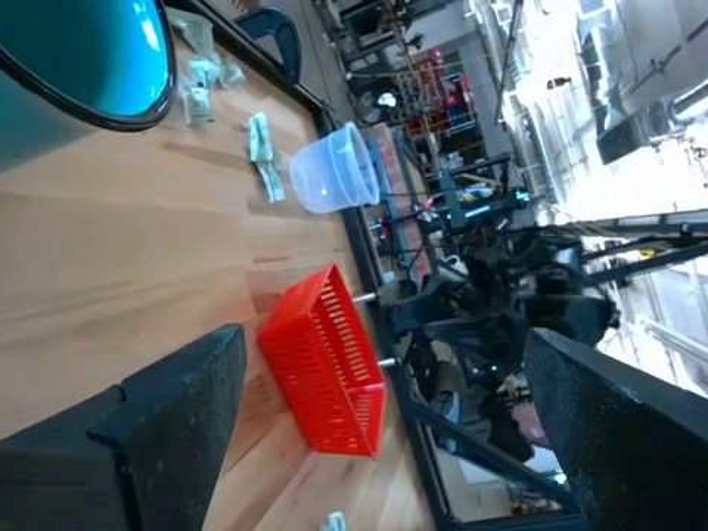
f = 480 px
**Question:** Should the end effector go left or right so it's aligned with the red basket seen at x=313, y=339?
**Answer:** Left.

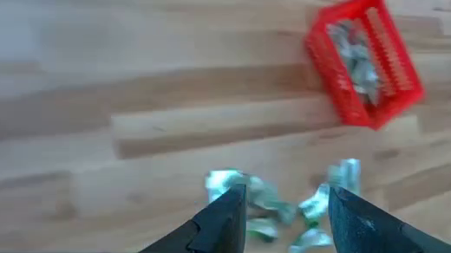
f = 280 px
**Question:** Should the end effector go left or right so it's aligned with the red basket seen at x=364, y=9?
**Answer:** Right.

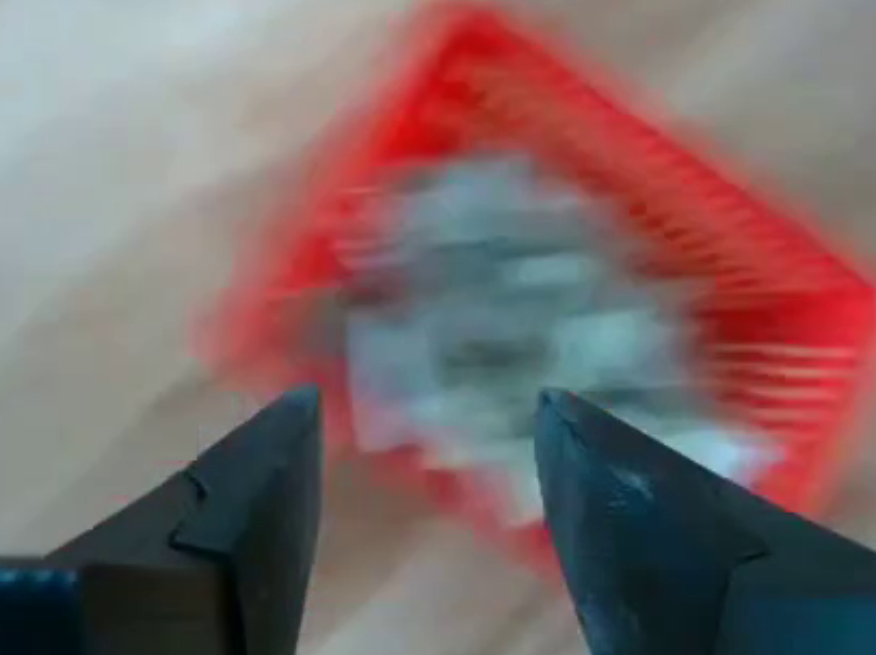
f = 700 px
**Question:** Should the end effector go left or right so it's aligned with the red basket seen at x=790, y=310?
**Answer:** Right.

